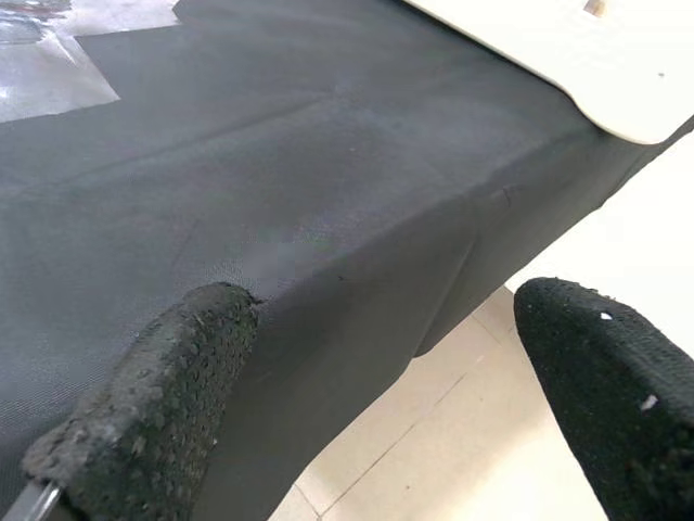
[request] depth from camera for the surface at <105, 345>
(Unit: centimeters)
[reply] ~12.6 centimeters
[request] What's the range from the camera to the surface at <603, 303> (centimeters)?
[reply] ~7.9 centimeters
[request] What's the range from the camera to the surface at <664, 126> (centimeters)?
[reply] ~27.5 centimeters
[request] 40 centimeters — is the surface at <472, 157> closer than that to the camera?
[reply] yep
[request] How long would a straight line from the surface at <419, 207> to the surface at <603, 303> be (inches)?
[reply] ~5.0 inches
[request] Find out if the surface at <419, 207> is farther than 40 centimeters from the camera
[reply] nope
